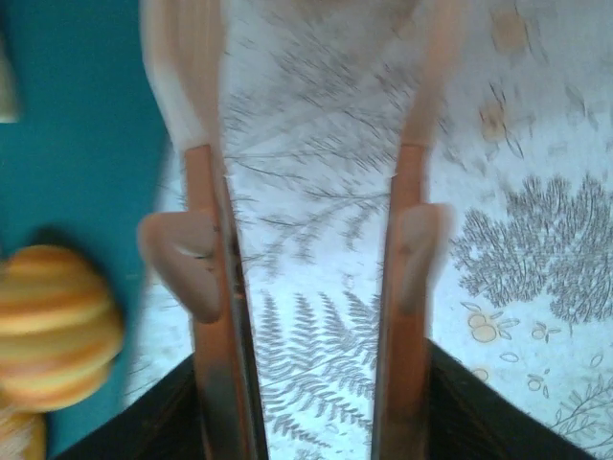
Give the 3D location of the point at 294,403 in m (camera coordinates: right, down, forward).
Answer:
(-0.008, 0.098, 0.214)

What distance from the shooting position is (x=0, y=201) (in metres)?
0.207

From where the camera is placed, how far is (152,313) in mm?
214

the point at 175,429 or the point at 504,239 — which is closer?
the point at 175,429

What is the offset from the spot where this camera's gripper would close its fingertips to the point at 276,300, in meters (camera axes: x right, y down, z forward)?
(-0.019, 0.003, 0.103)

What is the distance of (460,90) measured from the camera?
0.516 ft

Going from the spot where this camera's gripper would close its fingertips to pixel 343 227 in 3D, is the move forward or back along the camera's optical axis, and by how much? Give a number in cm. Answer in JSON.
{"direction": "forward", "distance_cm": 8.6}

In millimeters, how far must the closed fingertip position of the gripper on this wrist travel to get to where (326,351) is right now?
110

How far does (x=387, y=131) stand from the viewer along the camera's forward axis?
0.548 feet

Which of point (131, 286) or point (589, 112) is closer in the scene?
point (589, 112)

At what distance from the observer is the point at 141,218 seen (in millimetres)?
195

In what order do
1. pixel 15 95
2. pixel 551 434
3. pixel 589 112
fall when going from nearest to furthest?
1. pixel 551 434
2. pixel 589 112
3. pixel 15 95

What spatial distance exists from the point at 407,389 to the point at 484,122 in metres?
0.125

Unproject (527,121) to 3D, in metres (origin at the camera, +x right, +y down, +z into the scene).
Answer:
(0.092, -0.047, 0.156)

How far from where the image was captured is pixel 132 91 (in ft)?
0.585

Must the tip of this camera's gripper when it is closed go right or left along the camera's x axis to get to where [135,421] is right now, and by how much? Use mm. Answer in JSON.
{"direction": "left", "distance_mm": 30}

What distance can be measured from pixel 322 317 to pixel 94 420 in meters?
0.172

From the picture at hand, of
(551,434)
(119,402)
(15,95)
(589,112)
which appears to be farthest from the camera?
(119,402)

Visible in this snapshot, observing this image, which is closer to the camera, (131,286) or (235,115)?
(235,115)

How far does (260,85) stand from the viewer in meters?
0.172

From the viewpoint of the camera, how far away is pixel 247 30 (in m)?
0.166

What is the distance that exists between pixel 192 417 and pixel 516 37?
175 mm

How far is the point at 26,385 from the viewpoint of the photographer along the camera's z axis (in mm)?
177

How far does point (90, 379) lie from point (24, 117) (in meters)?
0.142

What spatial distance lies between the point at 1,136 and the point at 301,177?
0.163 metres

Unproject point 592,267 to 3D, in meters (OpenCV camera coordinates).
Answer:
(0.128, 0.015, 0.166)

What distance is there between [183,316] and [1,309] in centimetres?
8.3
